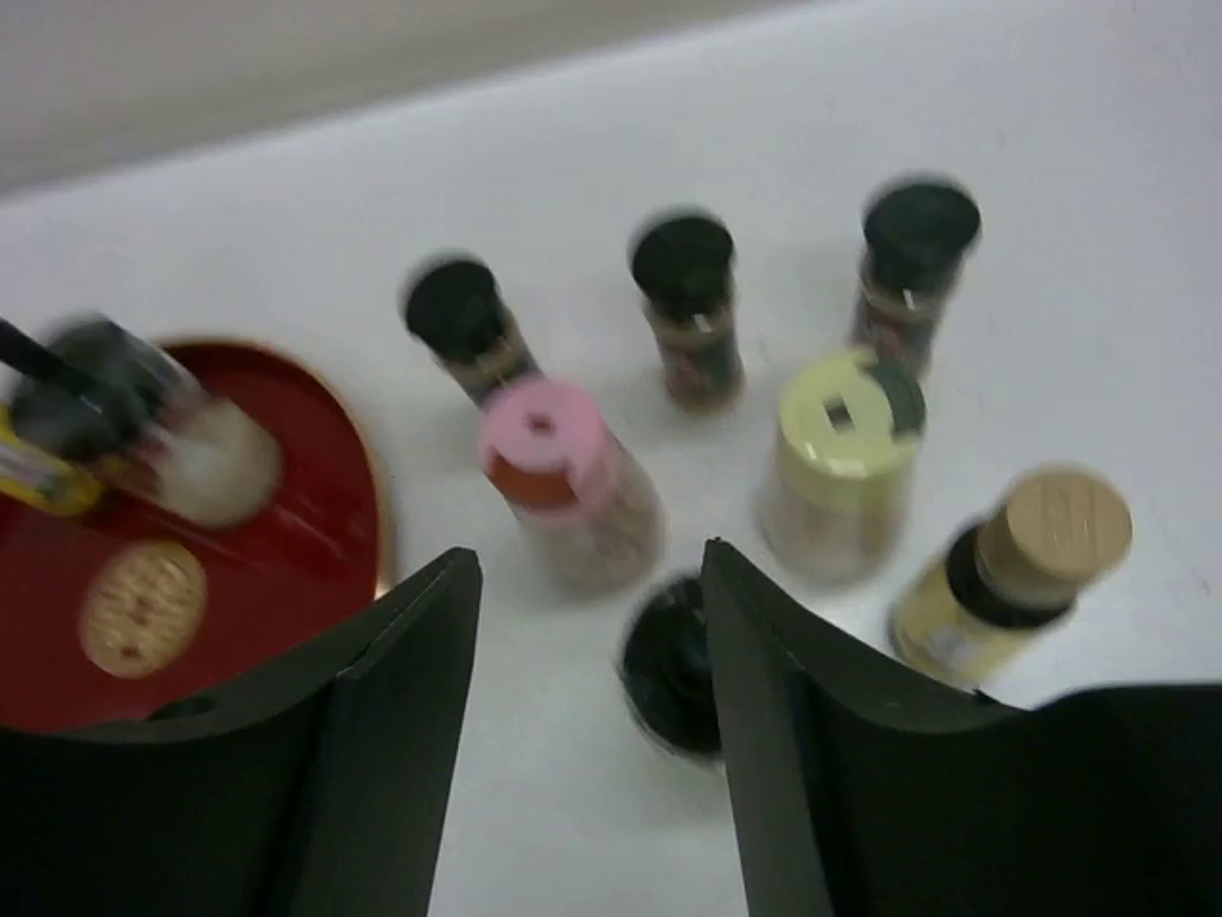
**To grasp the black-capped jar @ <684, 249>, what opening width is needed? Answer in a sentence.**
I'd put it at 1.4 inches.

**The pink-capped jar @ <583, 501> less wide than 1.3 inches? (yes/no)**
no

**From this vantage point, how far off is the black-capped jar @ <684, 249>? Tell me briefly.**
Approximately 11.3 inches.

